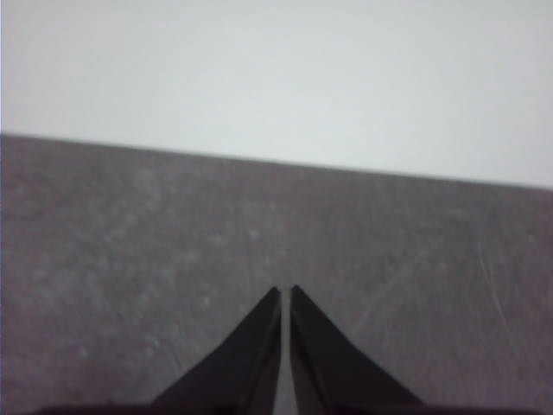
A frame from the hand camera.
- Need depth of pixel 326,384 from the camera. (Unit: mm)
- The depth is 72 mm.
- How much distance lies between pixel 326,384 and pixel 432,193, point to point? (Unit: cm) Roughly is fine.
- 65 cm
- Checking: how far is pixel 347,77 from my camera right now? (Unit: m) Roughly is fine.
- About 0.67 m.
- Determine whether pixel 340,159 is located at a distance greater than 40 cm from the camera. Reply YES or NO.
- YES
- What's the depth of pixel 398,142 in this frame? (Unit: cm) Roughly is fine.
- Approximately 71 cm.
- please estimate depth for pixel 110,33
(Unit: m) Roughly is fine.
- The camera is 0.65 m from pixel 110,33.
